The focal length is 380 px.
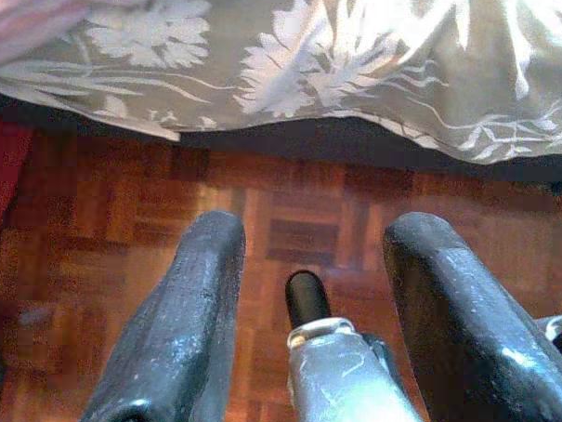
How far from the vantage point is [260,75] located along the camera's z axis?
1.156 ft

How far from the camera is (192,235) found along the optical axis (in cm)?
8.3

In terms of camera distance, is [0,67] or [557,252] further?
[557,252]

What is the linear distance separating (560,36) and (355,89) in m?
0.17

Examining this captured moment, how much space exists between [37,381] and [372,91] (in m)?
0.77

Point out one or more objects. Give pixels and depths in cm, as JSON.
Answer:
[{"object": "parquet floor", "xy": [100, 229], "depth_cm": 71.9}]

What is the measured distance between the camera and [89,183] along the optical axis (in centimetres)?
72.6

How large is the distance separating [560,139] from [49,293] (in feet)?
2.75

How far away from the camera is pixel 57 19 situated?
28.5 centimetres

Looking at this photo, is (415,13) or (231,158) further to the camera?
(231,158)

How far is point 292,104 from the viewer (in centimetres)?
40.5

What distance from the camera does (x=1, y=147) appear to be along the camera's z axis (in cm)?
66.1

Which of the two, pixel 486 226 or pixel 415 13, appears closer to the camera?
pixel 415 13

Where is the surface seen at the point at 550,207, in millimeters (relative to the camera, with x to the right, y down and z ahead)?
(491, -6, 671)

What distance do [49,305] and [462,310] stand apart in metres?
0.82

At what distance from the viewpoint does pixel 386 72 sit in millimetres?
329

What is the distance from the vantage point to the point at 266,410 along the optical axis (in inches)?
26.65

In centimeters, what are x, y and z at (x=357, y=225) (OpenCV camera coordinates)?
(14.1, 2.7, 69.3)
